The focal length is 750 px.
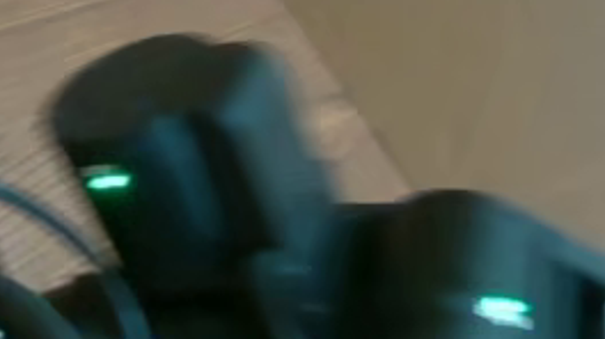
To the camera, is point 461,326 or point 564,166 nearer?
point 461,326

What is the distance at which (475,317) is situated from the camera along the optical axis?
0.21 metres

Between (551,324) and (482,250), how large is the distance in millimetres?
26

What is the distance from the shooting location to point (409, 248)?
0.24 meters

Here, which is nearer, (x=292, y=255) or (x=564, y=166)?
(x=292, y=255)

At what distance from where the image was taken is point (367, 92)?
98.1 centimetres

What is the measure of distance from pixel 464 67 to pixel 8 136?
0.54 meters

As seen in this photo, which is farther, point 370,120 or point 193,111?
point 370,120

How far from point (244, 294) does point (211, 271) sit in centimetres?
1.3

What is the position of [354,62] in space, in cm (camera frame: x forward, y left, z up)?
(97.4, -6.1, 13.6)

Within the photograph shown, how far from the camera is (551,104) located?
87.9 centimetres

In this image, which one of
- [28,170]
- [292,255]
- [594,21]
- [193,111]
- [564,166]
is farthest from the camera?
[564,166]

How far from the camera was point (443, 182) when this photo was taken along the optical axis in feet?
3.21

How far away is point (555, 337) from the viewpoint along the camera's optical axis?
228 mm

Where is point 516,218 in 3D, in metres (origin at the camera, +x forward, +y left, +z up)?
(0.250, -0.064, -0.015)

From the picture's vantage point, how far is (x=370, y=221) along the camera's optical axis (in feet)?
0.84

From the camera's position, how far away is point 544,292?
23.5cm

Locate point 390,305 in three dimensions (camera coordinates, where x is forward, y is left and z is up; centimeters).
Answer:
(22.1, -2.3, -3.8)

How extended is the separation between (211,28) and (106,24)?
0.15 meters

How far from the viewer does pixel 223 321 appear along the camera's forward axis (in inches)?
9.47

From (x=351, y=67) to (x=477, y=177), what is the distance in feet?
0.66

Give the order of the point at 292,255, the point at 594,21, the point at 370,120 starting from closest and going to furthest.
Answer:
1. the point at 292,255
2. the point at 594,21
3. the point at 370,120

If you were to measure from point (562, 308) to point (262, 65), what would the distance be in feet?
0.36
